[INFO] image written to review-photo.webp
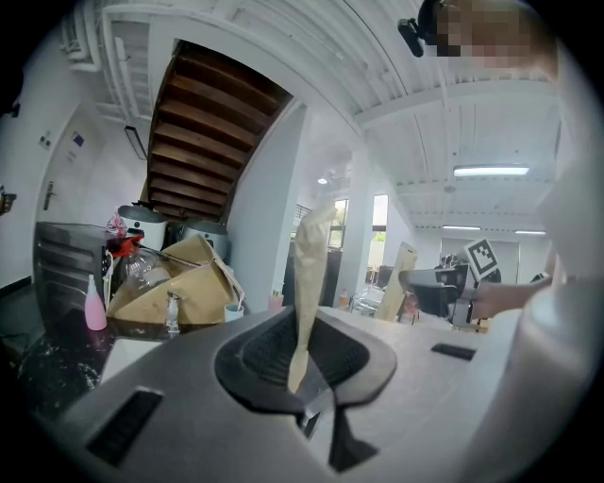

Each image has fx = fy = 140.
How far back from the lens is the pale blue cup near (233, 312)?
0.51m

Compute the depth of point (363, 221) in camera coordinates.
1.50m

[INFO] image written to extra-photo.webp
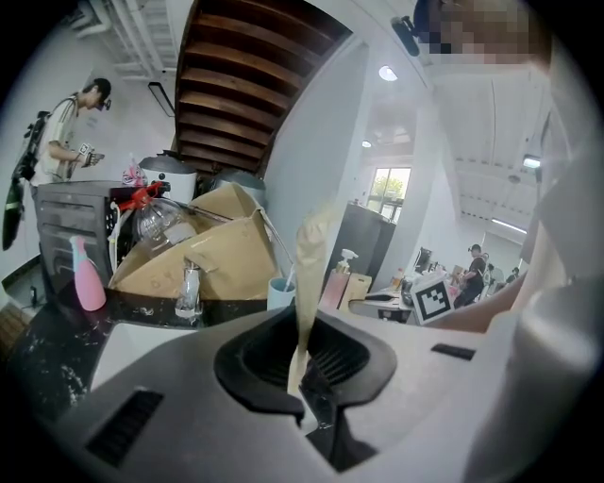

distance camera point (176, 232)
0.55m

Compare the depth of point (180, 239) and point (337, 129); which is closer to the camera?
Point (180, 239)

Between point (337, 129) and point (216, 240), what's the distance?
1.01m

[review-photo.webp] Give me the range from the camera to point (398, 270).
0.25m

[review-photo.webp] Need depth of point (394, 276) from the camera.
0.25m

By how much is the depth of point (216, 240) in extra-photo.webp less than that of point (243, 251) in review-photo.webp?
1.27m

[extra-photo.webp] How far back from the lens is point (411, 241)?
1.12m

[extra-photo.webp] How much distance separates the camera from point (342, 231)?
1.02m

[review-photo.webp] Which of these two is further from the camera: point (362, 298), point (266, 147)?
Point (266, 147)

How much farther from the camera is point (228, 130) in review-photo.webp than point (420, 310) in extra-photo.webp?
1.12m

